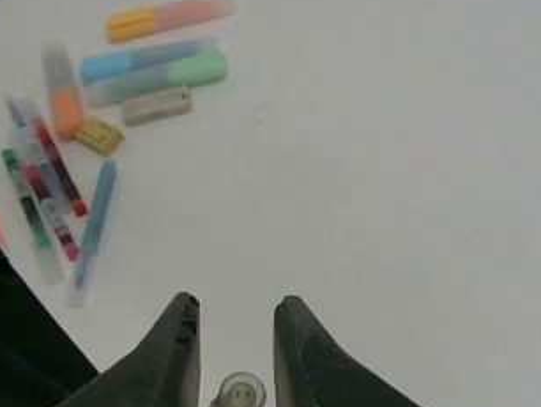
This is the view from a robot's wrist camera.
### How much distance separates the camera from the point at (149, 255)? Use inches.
The camera is 18.8 in from the point at (149, 255).

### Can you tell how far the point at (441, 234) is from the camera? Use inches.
Roughly 17.3 in.

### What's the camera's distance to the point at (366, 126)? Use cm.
About 50.0 cm from the camera.

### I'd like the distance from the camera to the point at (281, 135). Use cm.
Around 51.2 cm.

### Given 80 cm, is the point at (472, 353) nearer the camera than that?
yes

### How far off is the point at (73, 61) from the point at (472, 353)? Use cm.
Close to 41.3 cm.

